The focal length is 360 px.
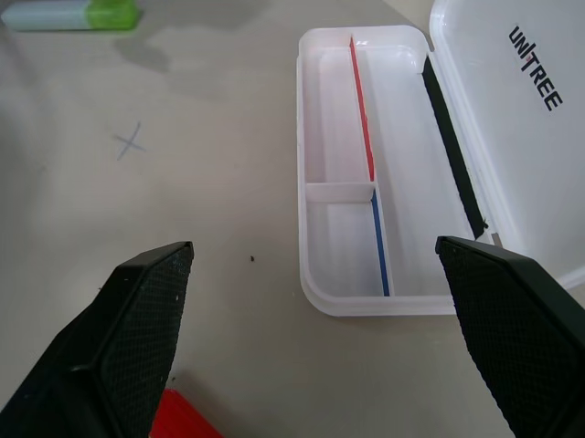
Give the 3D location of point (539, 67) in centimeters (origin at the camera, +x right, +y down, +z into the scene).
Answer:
(11.2, -6.8, 15.8)

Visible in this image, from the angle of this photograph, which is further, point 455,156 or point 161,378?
point 455,156

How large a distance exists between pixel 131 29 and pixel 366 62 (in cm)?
18.5

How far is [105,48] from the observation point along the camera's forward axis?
0.876 feet

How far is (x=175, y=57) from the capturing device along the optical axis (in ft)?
0.840

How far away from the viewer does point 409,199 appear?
0.187 meters

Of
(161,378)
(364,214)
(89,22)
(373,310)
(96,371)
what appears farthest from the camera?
(89,22)

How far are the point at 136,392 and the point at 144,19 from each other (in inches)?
11.98

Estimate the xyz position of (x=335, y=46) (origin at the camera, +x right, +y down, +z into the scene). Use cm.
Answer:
(3.4, -12.2, 25.3)

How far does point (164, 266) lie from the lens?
8.1 centimetres

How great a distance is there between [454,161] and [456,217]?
3.3cm

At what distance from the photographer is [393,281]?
16.1cm

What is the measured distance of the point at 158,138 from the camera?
0.216 meters

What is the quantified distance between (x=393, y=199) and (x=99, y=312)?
0.156m

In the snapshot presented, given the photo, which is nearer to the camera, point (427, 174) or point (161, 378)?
point (161, 378)

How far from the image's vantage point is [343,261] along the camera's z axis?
0.169 metres

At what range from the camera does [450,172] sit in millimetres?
195

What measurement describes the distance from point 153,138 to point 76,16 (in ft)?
0.445

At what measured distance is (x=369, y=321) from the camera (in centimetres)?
14.6

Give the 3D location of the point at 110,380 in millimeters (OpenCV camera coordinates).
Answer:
(-29, 26, 57)

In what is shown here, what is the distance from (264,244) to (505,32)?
0.535 ft

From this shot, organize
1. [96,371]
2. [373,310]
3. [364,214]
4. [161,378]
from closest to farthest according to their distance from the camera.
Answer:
[96,371]
[161,378]
[373,310]
[364,214]

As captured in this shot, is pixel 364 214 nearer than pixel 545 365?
No
